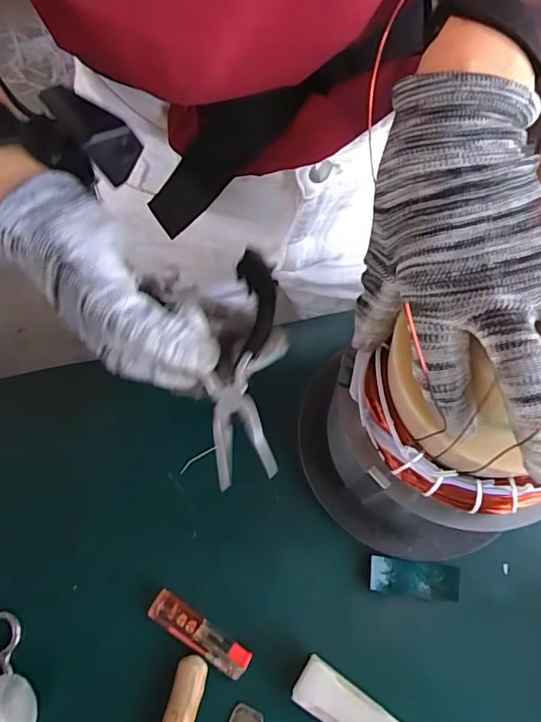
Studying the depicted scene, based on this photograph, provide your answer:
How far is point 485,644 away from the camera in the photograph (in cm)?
38.4

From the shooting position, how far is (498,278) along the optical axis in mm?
193

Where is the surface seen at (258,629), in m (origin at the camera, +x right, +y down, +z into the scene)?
(-0.009, 0.211, 0.389)

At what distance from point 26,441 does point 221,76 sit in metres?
0.353

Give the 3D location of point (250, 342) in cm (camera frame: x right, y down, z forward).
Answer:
(-1.1, -1.0, 26.7)

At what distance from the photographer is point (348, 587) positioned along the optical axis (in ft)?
1.294

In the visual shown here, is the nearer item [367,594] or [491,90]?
[491,90]

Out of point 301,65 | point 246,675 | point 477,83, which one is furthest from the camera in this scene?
point 246,675

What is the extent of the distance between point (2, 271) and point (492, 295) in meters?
1.221

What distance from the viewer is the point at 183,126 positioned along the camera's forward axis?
0.304 meters

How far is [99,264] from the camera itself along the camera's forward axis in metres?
0.226

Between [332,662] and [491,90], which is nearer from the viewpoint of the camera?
[491,90]

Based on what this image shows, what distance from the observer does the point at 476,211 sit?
20.0 cm

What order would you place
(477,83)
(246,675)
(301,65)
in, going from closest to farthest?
1. (477,83)
2. (301,65)
3. (246,675)

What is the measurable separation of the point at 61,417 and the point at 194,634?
21.6cm

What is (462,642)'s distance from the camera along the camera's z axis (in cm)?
38.2

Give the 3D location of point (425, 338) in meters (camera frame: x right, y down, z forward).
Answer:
(0.064, -0.009, 0.204)

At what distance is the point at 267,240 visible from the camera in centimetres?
42.4

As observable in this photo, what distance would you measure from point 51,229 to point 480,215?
0.624ft

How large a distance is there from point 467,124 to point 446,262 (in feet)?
0.193

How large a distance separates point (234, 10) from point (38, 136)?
0.136 m

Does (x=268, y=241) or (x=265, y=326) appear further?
(x=268, y=241)

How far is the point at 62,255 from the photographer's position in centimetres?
22.6
